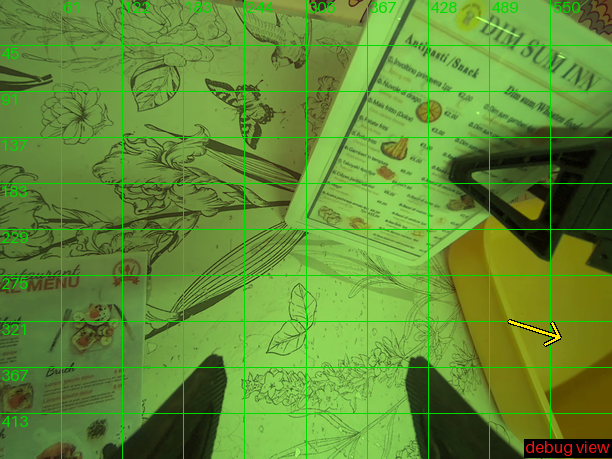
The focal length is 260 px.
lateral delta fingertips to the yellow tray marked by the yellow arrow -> 321 millimetres to the right
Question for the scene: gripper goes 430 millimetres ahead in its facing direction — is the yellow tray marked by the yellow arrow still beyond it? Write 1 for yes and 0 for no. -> 0
